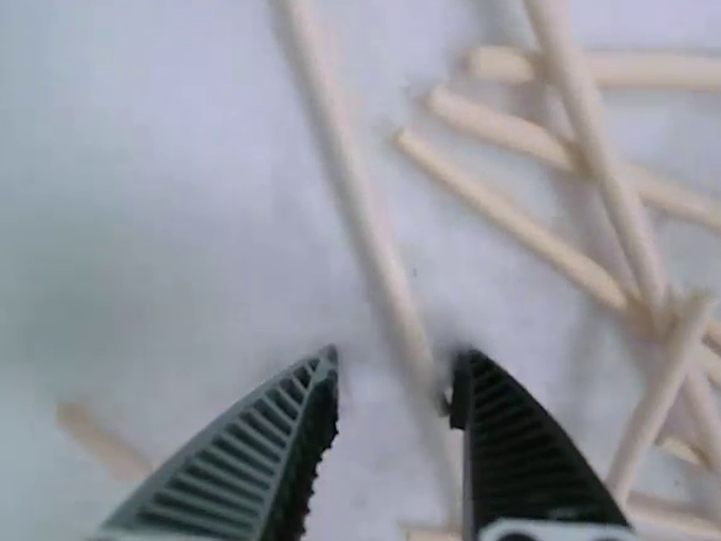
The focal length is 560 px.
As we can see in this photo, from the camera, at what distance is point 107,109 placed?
0.368 feet

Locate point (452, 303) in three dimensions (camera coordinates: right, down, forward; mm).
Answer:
(22, 8, 134)

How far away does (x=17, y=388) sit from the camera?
0.14 meters

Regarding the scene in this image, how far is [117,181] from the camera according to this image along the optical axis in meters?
0.12

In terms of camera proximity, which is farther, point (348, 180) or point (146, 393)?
point (146, 393)

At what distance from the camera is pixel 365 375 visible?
143mm

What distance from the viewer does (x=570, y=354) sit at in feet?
0.46

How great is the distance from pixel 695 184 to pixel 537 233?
33 mm

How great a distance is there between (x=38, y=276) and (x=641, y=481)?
0.529 feet

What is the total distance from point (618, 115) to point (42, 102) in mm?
115

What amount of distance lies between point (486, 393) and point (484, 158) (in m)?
0.05

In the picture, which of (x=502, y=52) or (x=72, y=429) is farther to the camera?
(x=72, y=429)

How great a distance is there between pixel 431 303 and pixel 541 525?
0.06 m

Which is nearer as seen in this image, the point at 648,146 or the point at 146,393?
the point at 648,146

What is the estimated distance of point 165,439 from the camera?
5.99 inches

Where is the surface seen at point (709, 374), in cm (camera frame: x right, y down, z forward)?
(8.2, 2.4, 13.3)

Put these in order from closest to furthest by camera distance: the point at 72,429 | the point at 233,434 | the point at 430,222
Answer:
the point at 233,434, the point at 430,222, the point at 72,429

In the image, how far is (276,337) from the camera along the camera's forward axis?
0.14 metres

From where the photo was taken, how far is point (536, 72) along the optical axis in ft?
0.36

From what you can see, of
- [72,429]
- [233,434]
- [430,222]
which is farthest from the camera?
[72,429]

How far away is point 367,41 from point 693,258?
85 millimetres

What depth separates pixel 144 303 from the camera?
0.437ft

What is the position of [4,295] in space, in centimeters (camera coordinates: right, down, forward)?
(-8.3, 0.6, 13.1)
